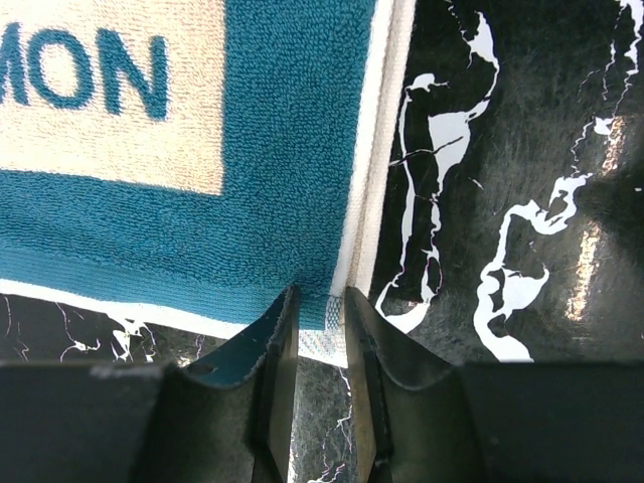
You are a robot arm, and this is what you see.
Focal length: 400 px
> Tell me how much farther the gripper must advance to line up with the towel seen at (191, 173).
About 3.2 cm, forward only.
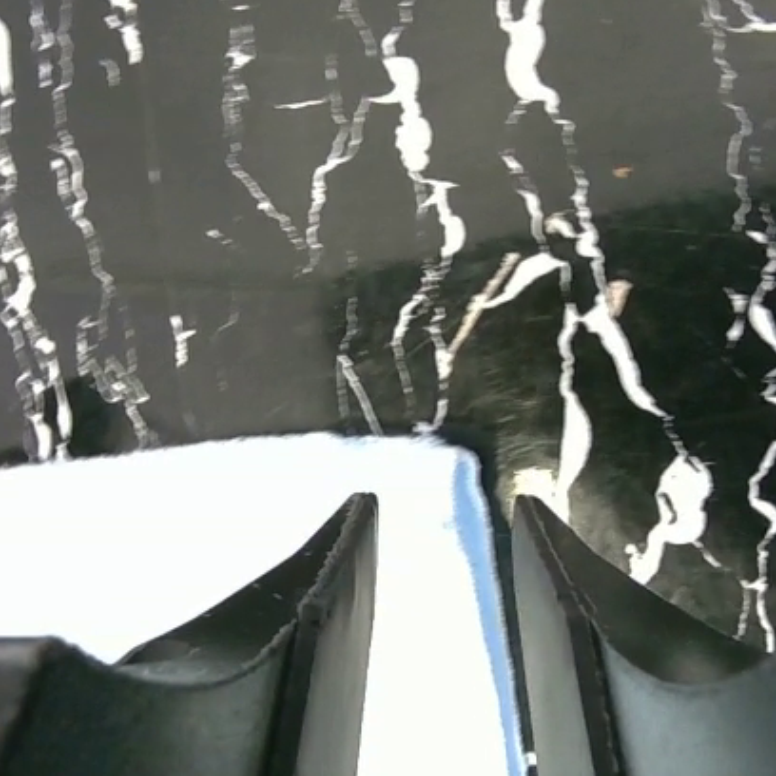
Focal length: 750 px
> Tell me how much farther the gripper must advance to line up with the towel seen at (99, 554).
About 5.1 cm, forward only.
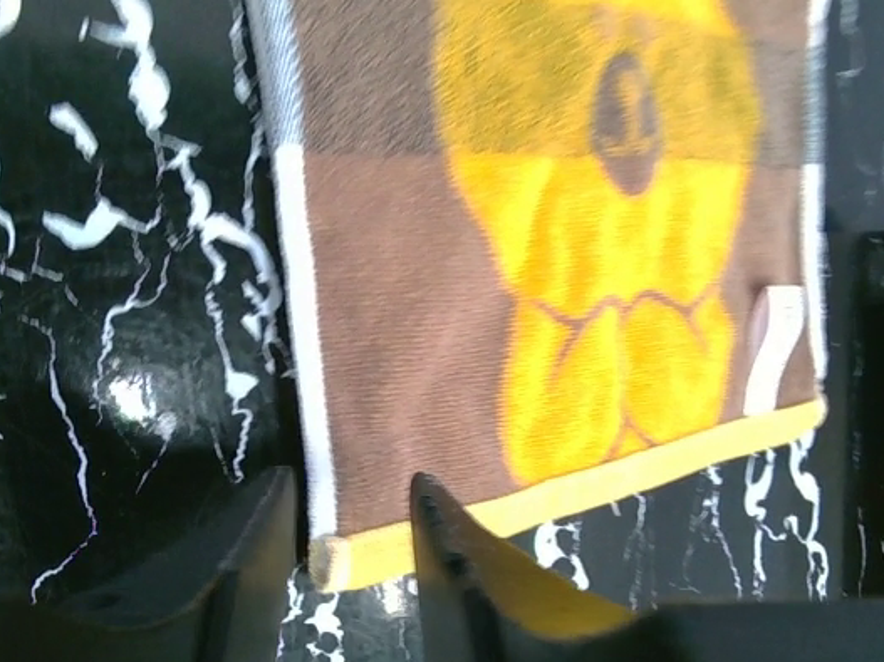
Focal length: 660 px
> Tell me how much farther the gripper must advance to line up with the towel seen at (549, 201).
About 9.7 cm, forward only.
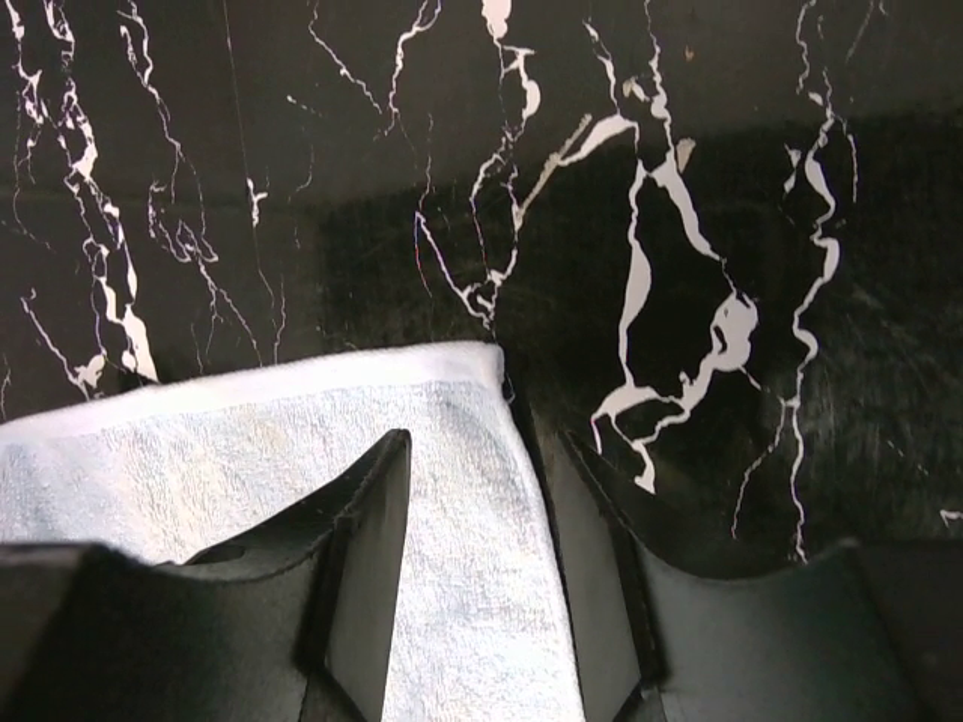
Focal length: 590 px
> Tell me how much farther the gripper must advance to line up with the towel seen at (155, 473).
About 4.3 cm, forward only.
